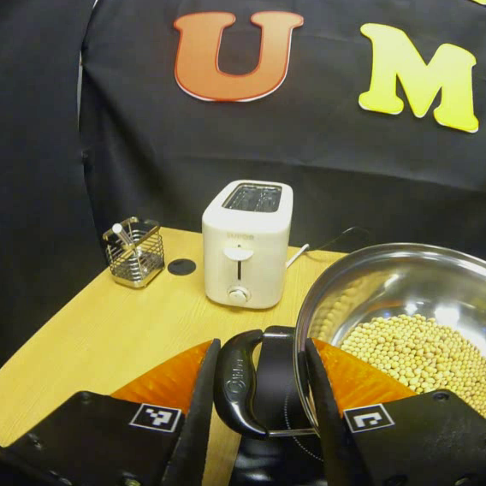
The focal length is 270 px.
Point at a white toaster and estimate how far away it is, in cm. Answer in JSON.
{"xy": [248, 213], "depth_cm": 36.8}
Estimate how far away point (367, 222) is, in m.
0.676
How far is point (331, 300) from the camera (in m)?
0.209
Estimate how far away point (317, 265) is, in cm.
55.9
